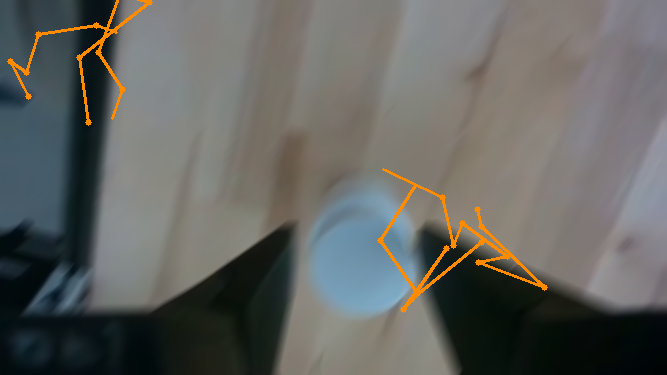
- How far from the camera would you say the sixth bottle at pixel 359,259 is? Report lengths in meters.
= 0.114
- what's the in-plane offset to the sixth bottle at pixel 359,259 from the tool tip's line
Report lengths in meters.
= left 0.001 / down 0.007
